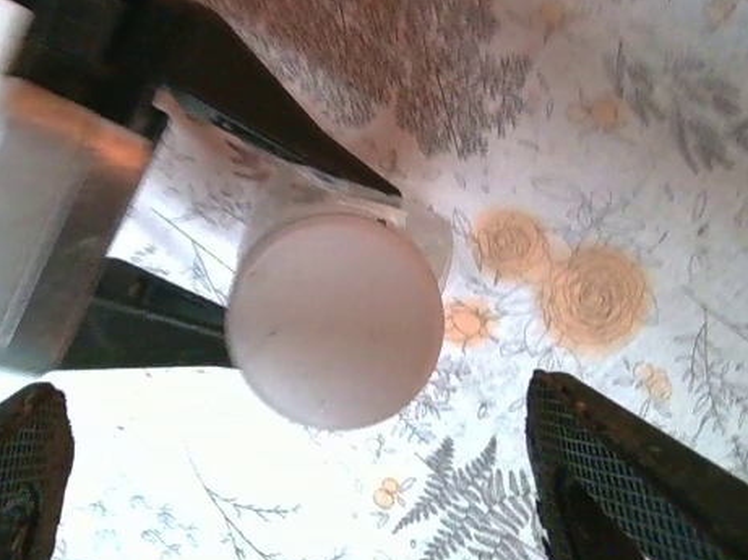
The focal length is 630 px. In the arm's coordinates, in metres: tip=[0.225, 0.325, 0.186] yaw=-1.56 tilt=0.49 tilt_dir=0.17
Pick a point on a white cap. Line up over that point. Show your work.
White cap: pixel (335, 322)
Spot straight below the gripper: (303, 385)
Gap right in the picture ~ 0.005 m
Gap up in the picture ~ 0.011 m
Picture right, in the arm's axes = (cos(yaw), sin(yaw)) = (cos(-1.56), sin(-1.56)) = (0.011, -1.000)
Picture up, in the arm's axes = (-sin(yaw), cos(yaw)) = (1.000, 0.011)
Move = gap right * picture right + gap up * picture up = 0.005 * (0.011, -1.000) + 0.011 * (1.000, 0.011) = (0.011, -0.005) m
Target = tip + move = (0.225, 0.325) + (0.011, -0.005) = (0.236, 0.320) m
Distance to move = sqrt(0.011**2 + (-0.005)**2) = 0.012 m
Already lined up (within 0.02 m)? 0.012 < 0.02, so yes
